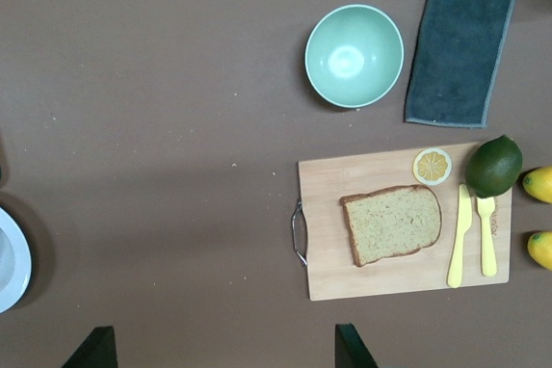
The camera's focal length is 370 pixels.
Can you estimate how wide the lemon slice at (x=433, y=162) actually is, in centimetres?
5.8
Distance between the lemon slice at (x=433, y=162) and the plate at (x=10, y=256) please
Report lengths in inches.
27.7
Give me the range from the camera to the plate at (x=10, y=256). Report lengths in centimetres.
61.8
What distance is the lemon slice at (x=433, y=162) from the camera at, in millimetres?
573
